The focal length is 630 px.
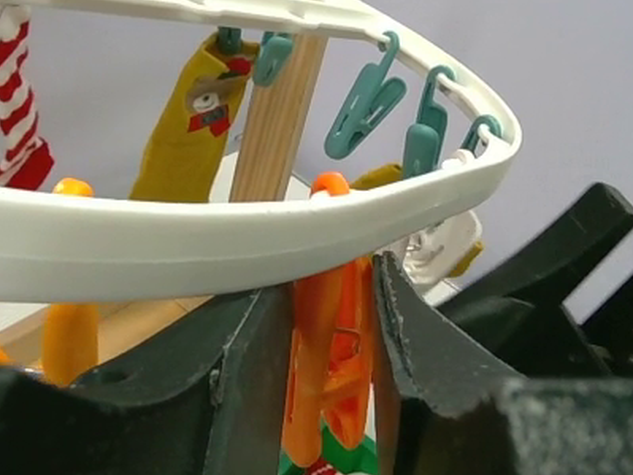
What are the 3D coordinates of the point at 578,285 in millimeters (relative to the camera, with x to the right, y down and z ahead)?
(102, 18, 238)

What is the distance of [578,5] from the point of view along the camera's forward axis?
669 millimetres

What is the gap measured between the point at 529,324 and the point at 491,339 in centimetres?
1.8

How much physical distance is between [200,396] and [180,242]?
3.8 cm

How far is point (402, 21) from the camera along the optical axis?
0.801 m

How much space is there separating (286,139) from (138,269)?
0.399 metres

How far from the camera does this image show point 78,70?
0.671 m

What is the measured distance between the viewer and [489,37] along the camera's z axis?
29.24 inches

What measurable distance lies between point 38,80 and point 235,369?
2.111 feet

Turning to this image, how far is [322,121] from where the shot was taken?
37.04 inches

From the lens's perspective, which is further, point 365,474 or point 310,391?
point 365,474

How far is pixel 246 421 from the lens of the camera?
9.8 cm

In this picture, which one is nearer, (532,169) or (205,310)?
(205,310)

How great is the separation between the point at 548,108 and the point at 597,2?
134mm

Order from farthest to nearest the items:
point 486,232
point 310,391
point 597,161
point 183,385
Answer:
point 486,232, point 597,161, point 310,391, point 183,385

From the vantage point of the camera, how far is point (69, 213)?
94mm

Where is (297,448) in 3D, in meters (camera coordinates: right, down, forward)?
(-0.005, 0.055, 0.167)

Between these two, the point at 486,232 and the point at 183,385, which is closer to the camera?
the point at 183,385

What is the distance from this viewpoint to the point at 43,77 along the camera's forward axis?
64.3cm

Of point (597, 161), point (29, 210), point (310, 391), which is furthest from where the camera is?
point (597, 161)

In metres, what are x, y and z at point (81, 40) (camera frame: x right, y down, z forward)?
(-0.244, -0.205, 0.647)

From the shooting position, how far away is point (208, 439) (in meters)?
0.076

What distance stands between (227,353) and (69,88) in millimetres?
663
